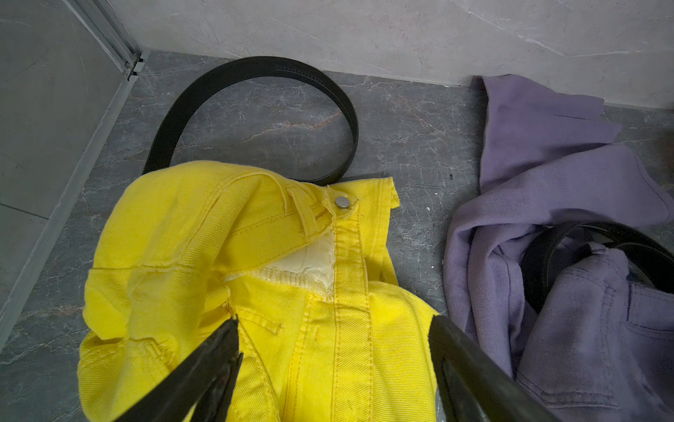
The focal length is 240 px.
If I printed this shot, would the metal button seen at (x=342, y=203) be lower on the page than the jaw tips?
no
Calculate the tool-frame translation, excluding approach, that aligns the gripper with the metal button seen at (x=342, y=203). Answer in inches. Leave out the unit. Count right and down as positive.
[0.3, 1.0]
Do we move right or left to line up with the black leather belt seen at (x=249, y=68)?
left
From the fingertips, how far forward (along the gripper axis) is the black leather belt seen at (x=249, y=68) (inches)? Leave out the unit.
14.6
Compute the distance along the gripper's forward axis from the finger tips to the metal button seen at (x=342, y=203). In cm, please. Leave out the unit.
16.0
